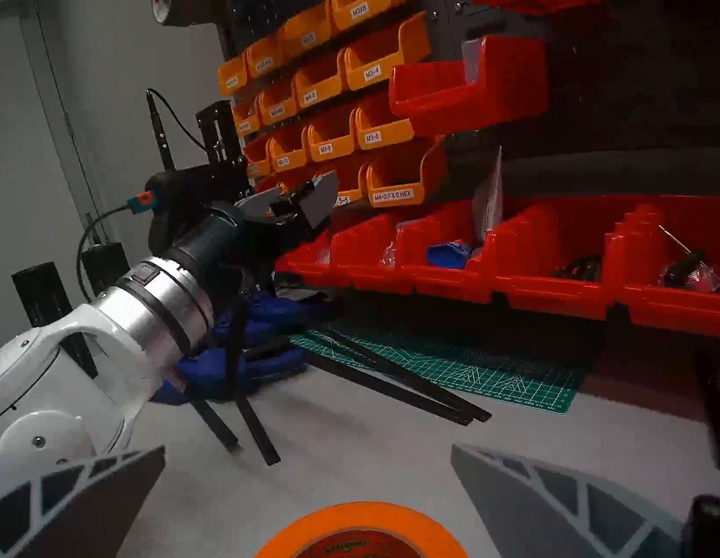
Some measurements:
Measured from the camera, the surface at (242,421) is 43.0 cm away.
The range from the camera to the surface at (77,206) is 195.3 cm.
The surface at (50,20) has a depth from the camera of 176.2 cm.
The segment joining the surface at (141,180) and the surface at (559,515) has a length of 186.6 cm.
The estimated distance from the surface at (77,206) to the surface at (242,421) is 205.9 cm.
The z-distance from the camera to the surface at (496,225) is 42.8 cm.
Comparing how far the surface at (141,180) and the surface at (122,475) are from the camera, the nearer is the surface at (122,475).
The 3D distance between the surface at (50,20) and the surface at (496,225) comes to 242.0 cm.
